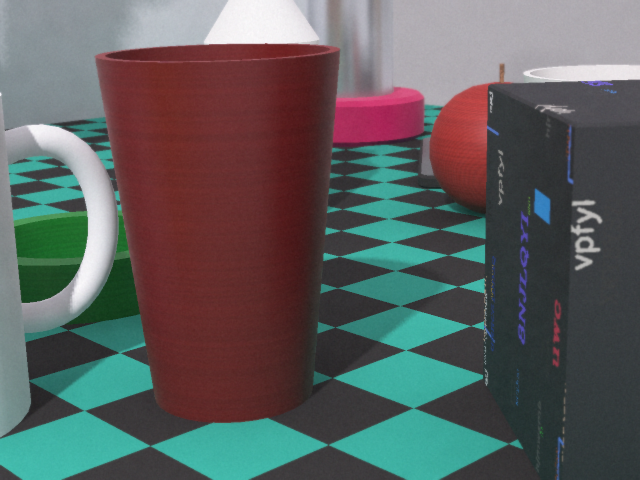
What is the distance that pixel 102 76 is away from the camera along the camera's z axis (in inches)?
11.87

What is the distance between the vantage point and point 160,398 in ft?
1.077

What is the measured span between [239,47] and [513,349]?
0.438 feet

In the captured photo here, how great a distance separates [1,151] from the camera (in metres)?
0.308

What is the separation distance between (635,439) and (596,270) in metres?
0.044

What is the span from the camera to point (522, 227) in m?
0.286

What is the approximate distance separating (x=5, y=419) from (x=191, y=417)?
5.5 centimetres

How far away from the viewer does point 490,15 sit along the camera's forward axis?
3.786m

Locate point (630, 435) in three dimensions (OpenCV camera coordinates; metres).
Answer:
(0.075, 0.047, 0.255)

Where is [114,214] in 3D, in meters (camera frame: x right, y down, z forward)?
(-0.068, -0.008, 0.351)

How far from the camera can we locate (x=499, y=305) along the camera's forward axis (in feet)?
1.040

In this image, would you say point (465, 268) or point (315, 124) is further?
point (465, 268)

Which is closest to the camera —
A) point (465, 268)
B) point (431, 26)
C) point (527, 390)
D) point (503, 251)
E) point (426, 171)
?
point (527, 390)

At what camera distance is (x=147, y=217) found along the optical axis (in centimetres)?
30.3

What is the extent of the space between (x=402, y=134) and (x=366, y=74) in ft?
0.179

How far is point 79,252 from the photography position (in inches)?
19.37

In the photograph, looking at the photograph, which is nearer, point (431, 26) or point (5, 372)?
point (5, 372)
